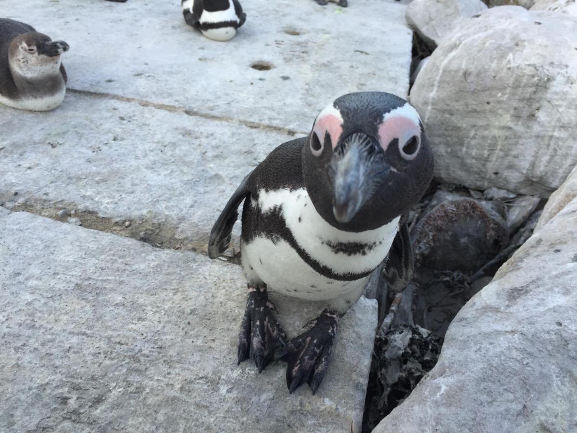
[request] Tell me the width of the grey rock at (458, 236) in the real world.
1) 1.2 ft
2) 0.7 ft
[reply] 2
[request] Compare the penguin facing camera at (326, 223) with the grey rock at (458, 236): which one is closer to the camera?
1) the penguin facing camera
2) the grey rock
[reply] 1
